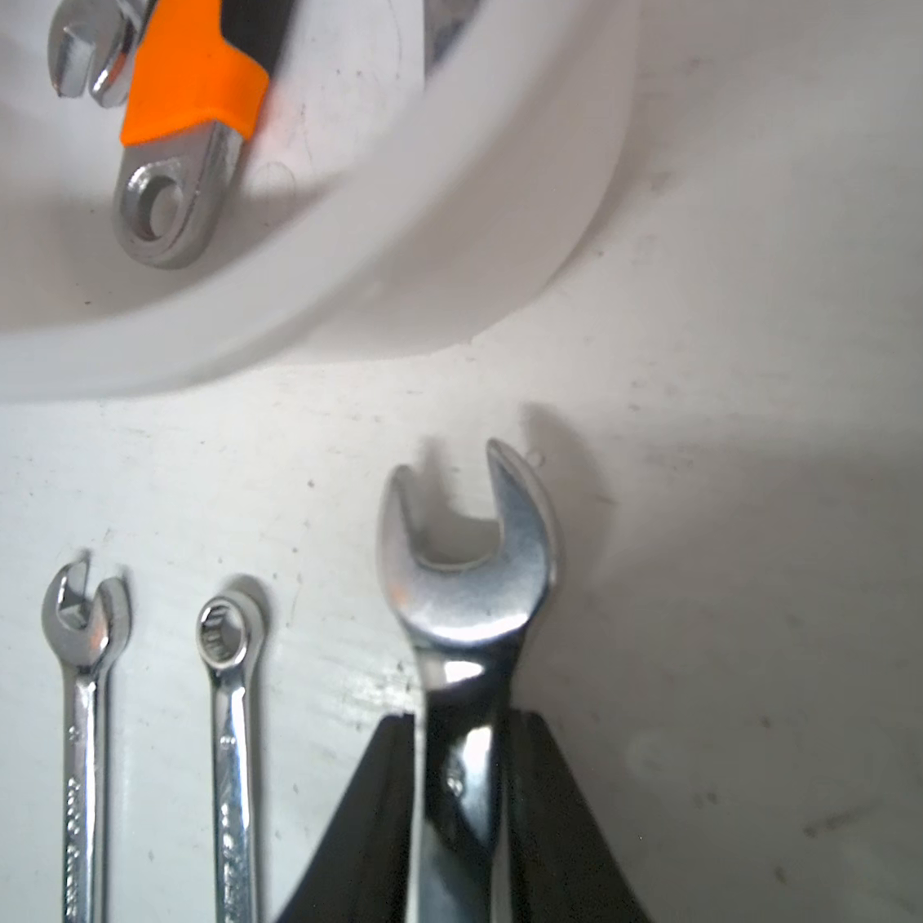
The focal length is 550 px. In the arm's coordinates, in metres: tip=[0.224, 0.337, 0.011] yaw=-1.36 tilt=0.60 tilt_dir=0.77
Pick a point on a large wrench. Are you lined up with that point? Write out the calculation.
Large wrench: pixel (468, 572)
Spot straight below the gripper: (452, 743)
Offset right in the image ~ 0.004 m
Offset up in the image ~ 0.029 m
Image right, in the arm's axes = (cos(yaw), sin(yaw)) = (cos(-1.36), sin(-1.36)) = (0.209, -0.978)
Image up, in the arm's axes = (-sin(yaw), cos(yaw)) = (0.978, 0.209)
Move = offset right * image right + offset up * image up = 0.004 * (0.209, -0.978) + 0.029 * (0.978, 0.209) = (0.029, 0.002) m
New position = tip + move = (0.224, 0.337) + (0.029, 0.002) = (0.253, 0.339) m
Distance to move = sqrt(0.029**2 + 0.002**2) = 0.029 m
Lined up (within 0.02 m)? 0.029 >= 0.02, so no
